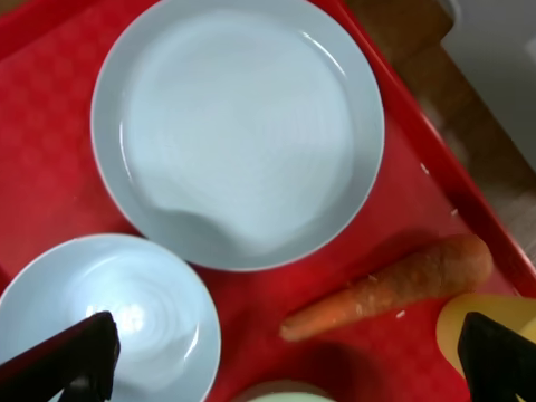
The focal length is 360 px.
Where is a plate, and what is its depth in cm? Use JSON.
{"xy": [238, 111], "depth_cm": 24.8}
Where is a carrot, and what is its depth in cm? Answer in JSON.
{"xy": [446, 268], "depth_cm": 22.9}
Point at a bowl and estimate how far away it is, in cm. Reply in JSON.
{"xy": [111, 273], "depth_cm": 23.3}
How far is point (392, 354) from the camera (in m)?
0.26
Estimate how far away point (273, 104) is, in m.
0.25
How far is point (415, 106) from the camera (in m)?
0.25
